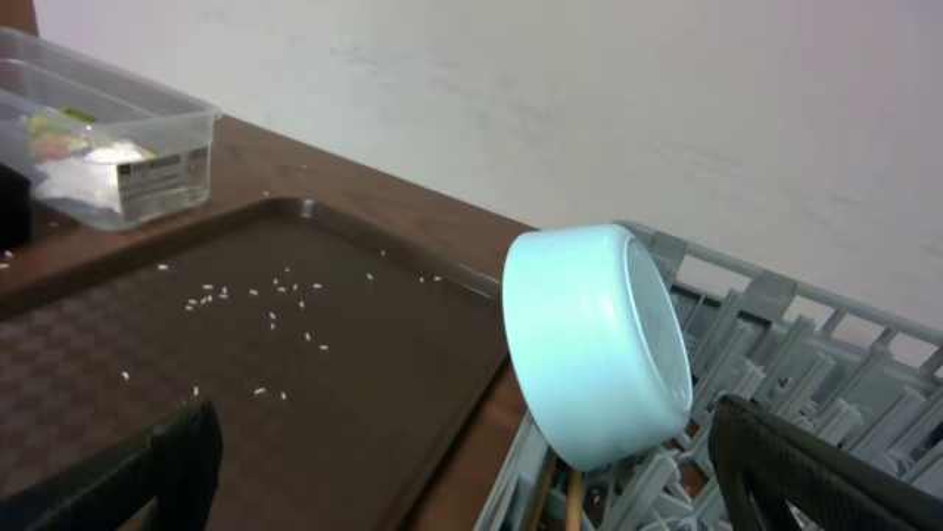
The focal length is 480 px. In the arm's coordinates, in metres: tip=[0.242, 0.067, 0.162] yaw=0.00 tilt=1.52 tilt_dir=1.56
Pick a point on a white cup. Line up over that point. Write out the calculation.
White cup: pixel (591, 322)
Going straight down, the gripper lands: below the picture
Error right in the picture ~ 0.054 m
Error up in the picture ~ 0.087 m
Picture right, in the arm's axes = (cos(yaw), sin(yaw)) = (cos(0.00), sin(0.00)) = (1.000, 0.000)
Picture up, in the arm's axes = (-sin(yaw), cos(yaw)) = (0.000, 1.000)
Move = error right * picture right + error up * picture up = 0.054 * (1.000, 0.000) + 0.087 * (0.000, 1.000) = (0.054, 0.087) m
New position = tip + move = (0.242, 0.067) + (0.054, 0.087) = (0.296, 0.154) m
Distance to move = sqrt(0.054**2 + 0.087**2) = 0.102 m
Lined up to begin with (within 0.02 m)? 0.102 >= 0.02, so no
